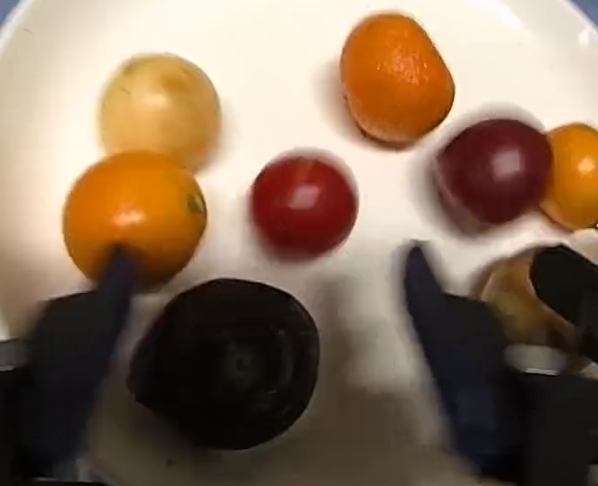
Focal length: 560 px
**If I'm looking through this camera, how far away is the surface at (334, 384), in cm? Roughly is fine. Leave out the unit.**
16

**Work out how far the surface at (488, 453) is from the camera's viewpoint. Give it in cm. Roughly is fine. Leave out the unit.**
7

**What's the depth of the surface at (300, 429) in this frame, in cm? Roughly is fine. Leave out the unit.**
15

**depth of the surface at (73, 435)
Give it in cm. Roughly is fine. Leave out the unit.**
7

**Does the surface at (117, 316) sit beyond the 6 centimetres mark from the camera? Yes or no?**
Yes

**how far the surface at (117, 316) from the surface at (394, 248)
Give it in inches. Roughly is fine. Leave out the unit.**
4

